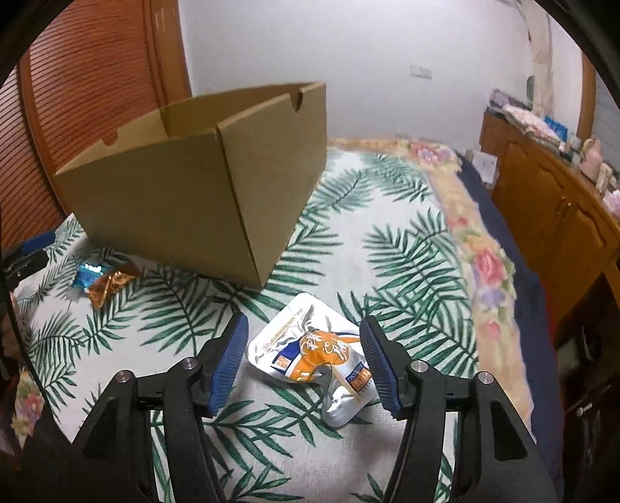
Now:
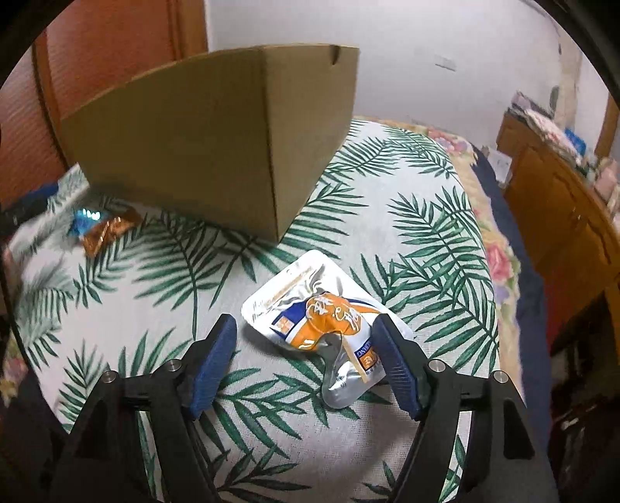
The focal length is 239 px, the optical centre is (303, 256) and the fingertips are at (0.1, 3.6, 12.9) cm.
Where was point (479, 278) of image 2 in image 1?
[454, 298]
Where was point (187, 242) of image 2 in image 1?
[182, 293]
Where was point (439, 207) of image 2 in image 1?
[413, 233]
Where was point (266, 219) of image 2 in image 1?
[246, 268]
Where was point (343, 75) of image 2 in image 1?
[310, 117]
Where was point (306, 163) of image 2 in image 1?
[280, 210]
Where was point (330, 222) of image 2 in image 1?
[308, 264]
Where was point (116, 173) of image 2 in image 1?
[111, 227]
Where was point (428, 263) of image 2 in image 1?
[402, 292]
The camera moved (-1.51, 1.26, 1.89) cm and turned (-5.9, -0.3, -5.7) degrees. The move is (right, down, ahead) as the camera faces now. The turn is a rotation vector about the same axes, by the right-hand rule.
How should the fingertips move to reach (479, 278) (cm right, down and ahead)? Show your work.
In image 1: (454, 298)
Lens distortion: too large to triangulate
Depth by eye: about 14.4 cm
Right of the camera: about 13.3 cm
Down from the camera: about 1.6 cm
Offset = (right, down, depth) - fingertips = (13.3, 1.6, 14.4) - (0.1, 3.6, 12.9) = (13.2, -2.0, 1.5) cm
Is that point where the fingertips would close? no
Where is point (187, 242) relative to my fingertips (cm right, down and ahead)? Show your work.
In image 1: (182, 293)
Lens distortion: too large to triangulate
Depth by eye: about 16.6 cm
Right of the camera: about -8.9 cm
Down from the camera: about -1.1 cm
Offset = (right, down, depth) - fingertips = (-8.9, -1.1, 16.6) - (0.1, 3.6, 12.9) = (-9.0, -4.7, 3.7) cm
Is that point where the fingertips would close? no
